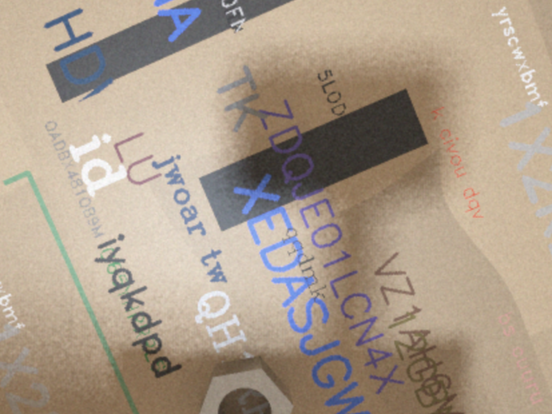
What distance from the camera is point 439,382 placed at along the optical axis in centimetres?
22.7

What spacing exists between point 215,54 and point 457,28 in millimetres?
94

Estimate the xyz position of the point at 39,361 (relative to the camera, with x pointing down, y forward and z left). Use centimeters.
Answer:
(6.3, 21.6, 9.6)

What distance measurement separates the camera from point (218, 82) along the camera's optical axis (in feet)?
0.716

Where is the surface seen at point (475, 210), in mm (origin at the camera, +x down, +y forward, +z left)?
(2, 226, -78)

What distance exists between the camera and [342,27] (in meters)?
0.221

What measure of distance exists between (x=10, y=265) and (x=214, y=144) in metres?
0.096

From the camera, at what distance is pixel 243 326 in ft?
0.725

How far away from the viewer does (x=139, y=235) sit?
0.217m

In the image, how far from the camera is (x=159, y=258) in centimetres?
21.8

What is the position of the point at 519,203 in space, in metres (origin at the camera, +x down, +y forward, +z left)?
(-0.001, 0.227, -0.095)

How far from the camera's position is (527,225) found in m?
0.227

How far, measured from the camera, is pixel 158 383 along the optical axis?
0.219m

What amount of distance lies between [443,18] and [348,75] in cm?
4.2

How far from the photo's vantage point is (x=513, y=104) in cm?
22.6
